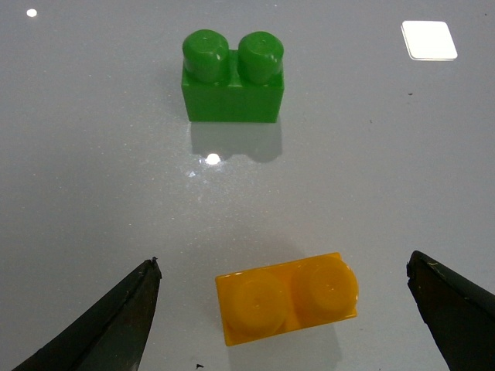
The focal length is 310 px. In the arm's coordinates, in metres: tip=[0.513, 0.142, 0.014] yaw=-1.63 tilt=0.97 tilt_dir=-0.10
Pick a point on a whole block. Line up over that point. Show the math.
Whole block: pixel (288, 297)
Spot straight below the gripper: (262, 273)
Error right in the image ≈ 0.012 m
Error up in the image ≈ -0.009 m
Image right, in the arm's axes = (cos(yaw), sin(yaw)) = (cos(-1.63), sin(-1.63)) = (-0.059, -0.998)
Image up, in the arm's axes = (-sin(yaw), cos(yaw)) = (0.998, -0.059)
Move = error right × image right + error up × image up = 0.012 × (-0.059, -0.998) + (-0.009) × (0.998, -0.059) = (-0.010, -0.011) m
Target = tip + move = (0.513, 0.142) + (-0.010, -0.011) = (0.503, 0.131) m
Distance to move = √((-0.010)² + (-0.011)²) = 0.015 m
Lined up before the move (within 0.02 m)? 0.015 < 0.02, so yes
